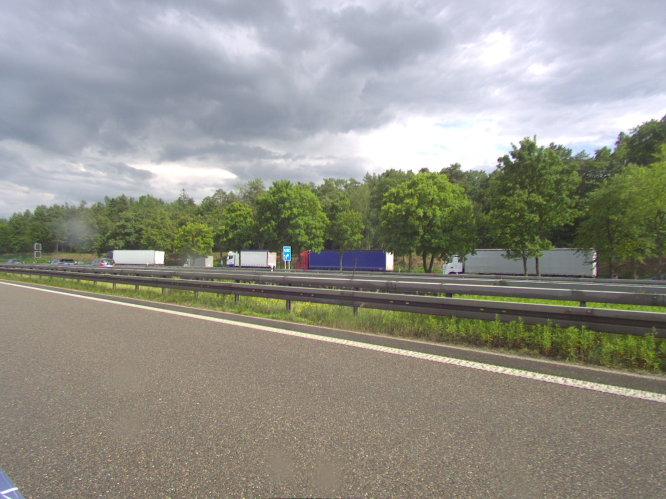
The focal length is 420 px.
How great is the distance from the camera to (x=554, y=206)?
33197mm

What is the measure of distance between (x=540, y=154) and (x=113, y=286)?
3149 cm

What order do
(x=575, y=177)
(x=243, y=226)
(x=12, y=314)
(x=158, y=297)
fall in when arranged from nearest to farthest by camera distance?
(x=12, y=314) → (x=158, y=297) → (x=575, y=177) → (x=243, y=226)

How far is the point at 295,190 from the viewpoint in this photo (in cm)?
5069

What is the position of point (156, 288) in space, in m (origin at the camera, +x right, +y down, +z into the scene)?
(-5.81, 1.24, 13.26)

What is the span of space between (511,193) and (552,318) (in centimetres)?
3107

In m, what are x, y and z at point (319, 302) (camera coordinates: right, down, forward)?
(-0.29, 1.10, 8.84)

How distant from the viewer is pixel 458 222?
1545 inches

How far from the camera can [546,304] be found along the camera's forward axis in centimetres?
750

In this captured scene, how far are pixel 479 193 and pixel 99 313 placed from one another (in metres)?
80.3

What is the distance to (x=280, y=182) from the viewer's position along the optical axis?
49.2 metres

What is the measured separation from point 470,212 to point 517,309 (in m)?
35.6

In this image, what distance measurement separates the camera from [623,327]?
18.4ft

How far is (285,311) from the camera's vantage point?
935 cm

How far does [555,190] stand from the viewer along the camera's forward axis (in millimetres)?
34010

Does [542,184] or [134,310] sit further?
[542,184]

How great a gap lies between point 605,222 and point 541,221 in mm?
6679

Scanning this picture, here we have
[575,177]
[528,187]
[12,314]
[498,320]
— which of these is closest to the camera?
[498,320]

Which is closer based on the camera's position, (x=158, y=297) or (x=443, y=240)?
(x=158, y=297)

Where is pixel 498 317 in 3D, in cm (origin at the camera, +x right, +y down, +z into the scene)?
(252, 102, 656)

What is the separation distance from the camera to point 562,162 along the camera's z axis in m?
34.1

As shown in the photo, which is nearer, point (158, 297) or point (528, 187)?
point (158, 297)

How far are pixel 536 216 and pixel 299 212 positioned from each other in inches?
961
